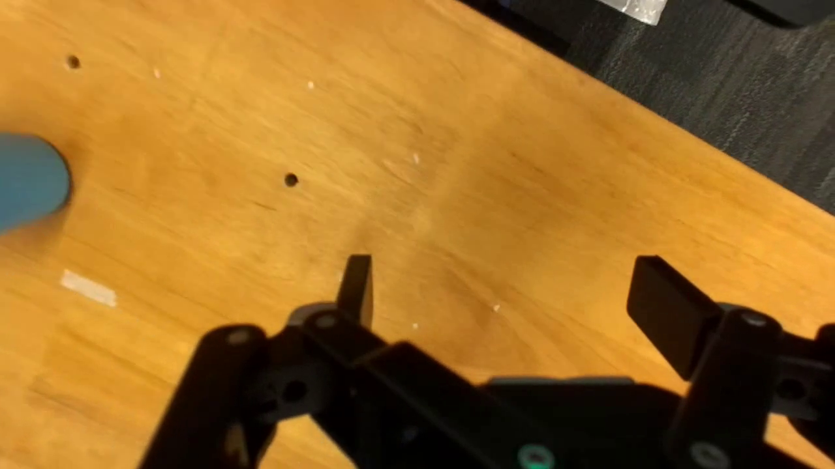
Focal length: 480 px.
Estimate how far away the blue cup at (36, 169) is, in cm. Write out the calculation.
True size ≈ 5.5 cm
Edge pixels: (36, 136), (36, 221)
Apparent size = 221 - 136 = 85 px
Depth = focal length * true size / apparent size = 480 * 5.5 / 85 = 31.1 cm
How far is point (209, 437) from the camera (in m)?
0.078
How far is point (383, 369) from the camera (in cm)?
8.9
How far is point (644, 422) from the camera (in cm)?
8.5
